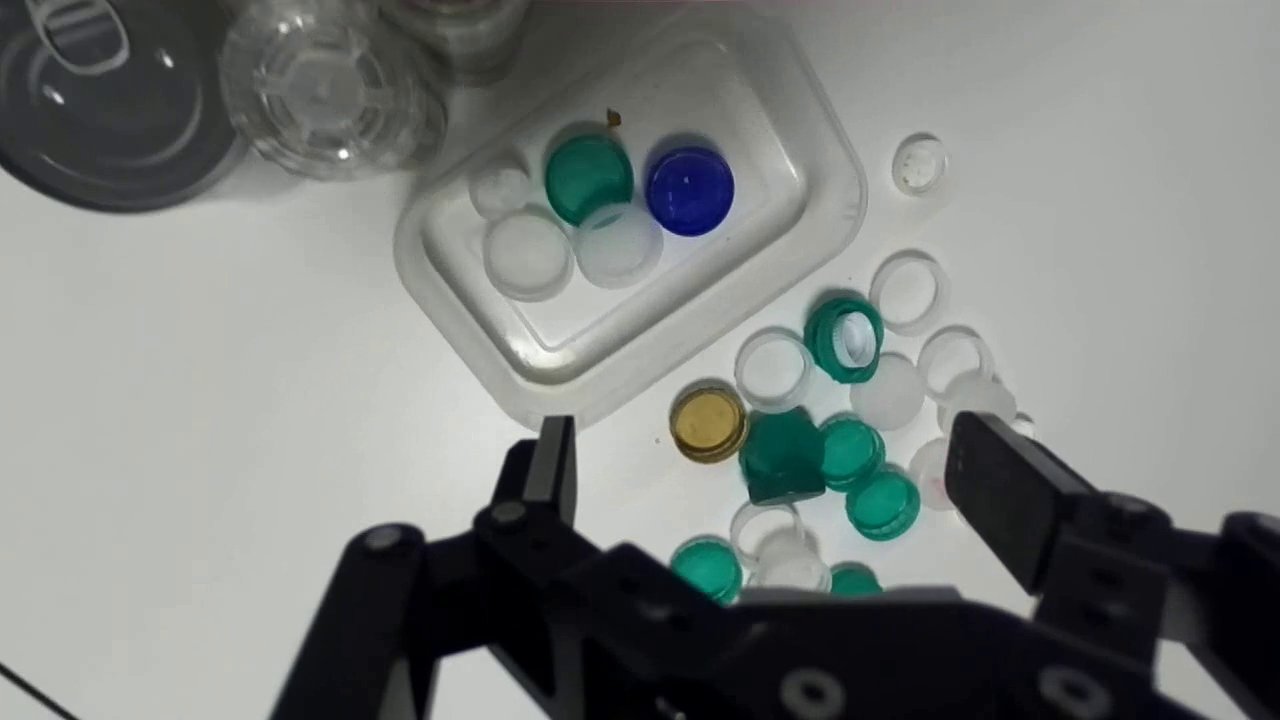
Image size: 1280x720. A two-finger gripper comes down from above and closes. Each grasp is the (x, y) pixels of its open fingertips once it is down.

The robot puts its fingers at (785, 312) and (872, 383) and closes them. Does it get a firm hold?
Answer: Yes

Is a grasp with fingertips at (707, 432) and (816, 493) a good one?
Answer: Yes

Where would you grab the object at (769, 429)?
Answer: [[721, 403], [826, 496]]

